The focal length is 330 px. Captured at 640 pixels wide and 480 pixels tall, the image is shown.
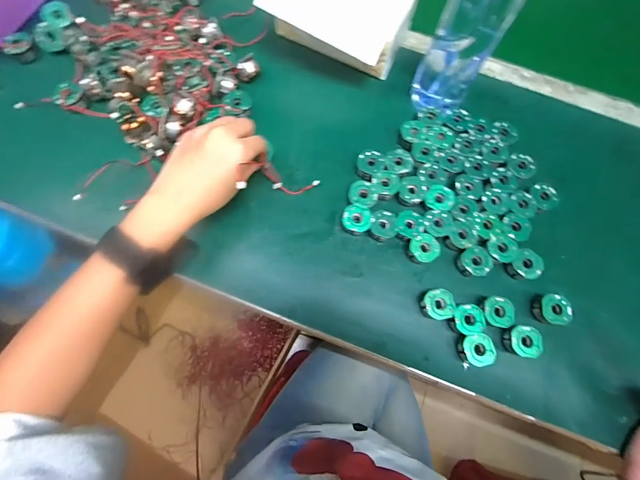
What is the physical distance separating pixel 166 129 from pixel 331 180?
19.9cm

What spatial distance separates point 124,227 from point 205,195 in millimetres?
71

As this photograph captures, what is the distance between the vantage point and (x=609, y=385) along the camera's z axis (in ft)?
1.175

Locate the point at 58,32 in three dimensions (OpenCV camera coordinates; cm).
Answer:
(-32.9, -26.1, 41.3)

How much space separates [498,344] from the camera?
350 mm

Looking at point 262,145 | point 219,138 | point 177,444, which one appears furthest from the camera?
point 177,444

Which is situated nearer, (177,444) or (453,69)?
(453,69)

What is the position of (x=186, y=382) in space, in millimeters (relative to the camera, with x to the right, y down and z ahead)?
(-415, 443, 1018)

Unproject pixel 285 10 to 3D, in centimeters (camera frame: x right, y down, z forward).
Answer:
(-4.0, -26.0, 37.2)

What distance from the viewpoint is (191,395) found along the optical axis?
1.017 meters

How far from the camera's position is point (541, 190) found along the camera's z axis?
38.5 centimetres

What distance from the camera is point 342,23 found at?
1.244 feet

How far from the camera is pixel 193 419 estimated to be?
3.319 ft

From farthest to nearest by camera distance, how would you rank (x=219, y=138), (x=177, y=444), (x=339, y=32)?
(x=177, y=444)
(x=339, y=32)
(x=219, y=138)

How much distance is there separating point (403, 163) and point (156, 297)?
89.9 centimetres

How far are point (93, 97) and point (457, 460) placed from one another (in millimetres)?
1328

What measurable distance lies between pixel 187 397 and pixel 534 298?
101.2 cm

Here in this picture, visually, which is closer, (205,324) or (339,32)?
(339,32)

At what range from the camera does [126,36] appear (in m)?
0.408

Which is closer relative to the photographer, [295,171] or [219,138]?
[219,138]

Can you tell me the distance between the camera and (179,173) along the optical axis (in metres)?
0.294

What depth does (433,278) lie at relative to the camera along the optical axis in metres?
0.416

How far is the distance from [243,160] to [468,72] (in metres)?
0.262
